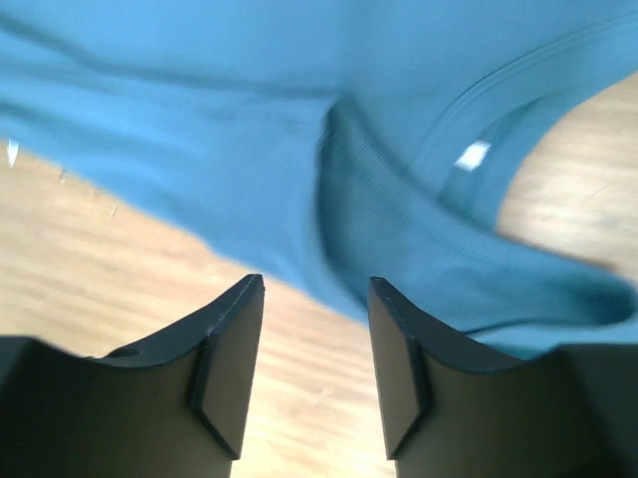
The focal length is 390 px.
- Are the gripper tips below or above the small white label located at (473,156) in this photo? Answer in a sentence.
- In the photo, the gripper tips are below the small white label located at (473,156).
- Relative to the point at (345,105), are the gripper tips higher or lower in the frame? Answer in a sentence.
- In the frame, the gripper tips appear lower than the point at (345,105).
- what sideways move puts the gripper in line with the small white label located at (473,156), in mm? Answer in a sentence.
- The TCP must translate sideways to align with the small white label located at (473,156), by 75 mm to the right.
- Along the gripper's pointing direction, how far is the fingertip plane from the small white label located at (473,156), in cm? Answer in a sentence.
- Along where the gripper points, the separation between its tips and the small white label located at (473,156) is 6.7 cm.
